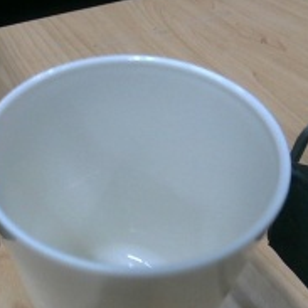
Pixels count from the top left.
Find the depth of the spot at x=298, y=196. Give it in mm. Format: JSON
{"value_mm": 89}
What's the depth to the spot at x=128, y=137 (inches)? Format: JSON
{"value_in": 4.7}
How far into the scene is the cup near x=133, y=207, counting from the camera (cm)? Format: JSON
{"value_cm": 14.2}
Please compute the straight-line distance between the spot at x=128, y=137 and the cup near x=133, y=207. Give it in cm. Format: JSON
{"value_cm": 3.4}
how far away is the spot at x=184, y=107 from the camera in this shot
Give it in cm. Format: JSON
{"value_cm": 10.8}
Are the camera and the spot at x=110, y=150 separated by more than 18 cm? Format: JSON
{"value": false}
